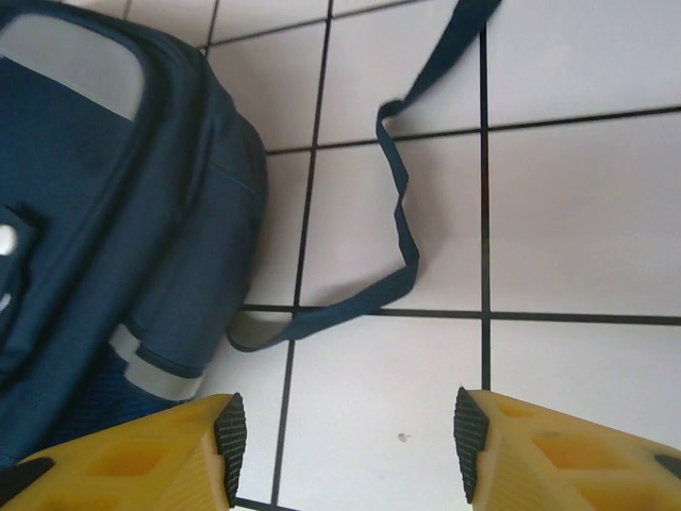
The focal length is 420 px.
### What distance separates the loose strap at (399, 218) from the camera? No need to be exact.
22 cm

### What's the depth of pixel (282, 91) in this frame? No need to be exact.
28 cm

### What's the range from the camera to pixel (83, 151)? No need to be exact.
19 cm

